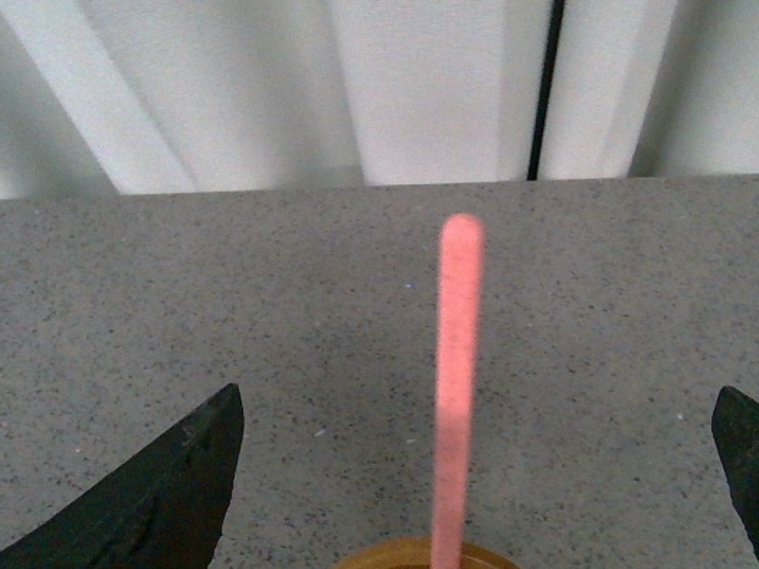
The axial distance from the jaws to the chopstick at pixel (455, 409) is 7 mm.
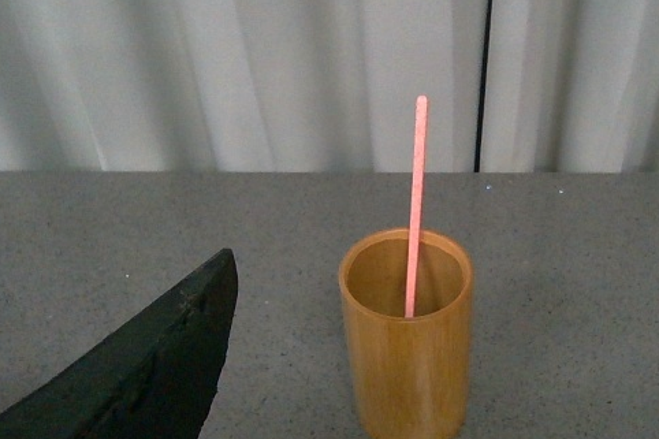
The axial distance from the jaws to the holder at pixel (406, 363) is 127 mm.
